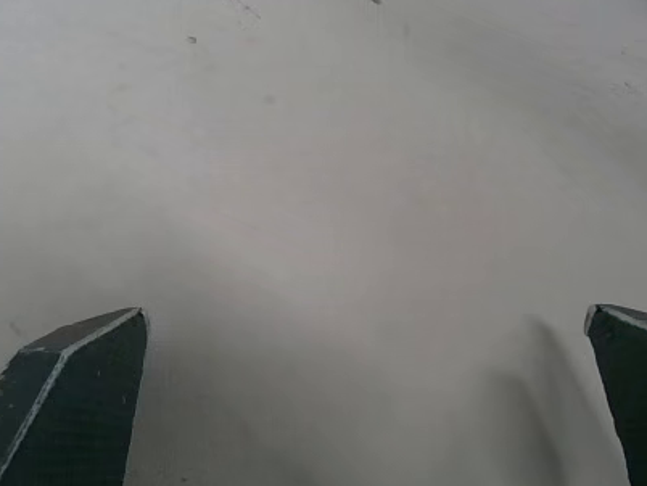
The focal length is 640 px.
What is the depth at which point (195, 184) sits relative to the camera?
0.122 meters

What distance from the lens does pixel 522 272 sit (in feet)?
0.398

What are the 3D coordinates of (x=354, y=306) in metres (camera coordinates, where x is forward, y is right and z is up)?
(0.111, 0.005, -0.011)

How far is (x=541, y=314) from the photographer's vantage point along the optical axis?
0.381 feet

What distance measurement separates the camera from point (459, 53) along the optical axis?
16.1 cm

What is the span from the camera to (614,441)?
102 millimetres

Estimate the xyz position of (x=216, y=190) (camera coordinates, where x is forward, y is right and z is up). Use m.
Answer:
(0.122, -0.020, 0.010)

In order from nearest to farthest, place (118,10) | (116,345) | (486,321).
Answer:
1. (116,345)
2. (486,321)
3. (118,10)

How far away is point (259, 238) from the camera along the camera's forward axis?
116mm

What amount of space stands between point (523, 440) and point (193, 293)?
0.059 meters

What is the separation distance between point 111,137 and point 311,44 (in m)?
0.055

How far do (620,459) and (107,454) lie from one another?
7.9 centimetres

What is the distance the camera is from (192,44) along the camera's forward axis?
14.7 cm

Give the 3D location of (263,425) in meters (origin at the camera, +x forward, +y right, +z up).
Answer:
(0.095, -0.009, -0.028)

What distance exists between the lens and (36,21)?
0.143m

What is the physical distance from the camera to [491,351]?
0.359ft

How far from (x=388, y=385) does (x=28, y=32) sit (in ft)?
0.356

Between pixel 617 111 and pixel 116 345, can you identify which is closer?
pixel 116 345

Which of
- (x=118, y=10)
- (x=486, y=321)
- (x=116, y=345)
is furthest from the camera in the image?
(x=118, y=10)

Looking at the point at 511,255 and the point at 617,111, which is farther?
the point at 617,111

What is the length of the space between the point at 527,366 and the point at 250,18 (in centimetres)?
10.3

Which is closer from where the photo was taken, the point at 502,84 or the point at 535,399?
the point at 535,399
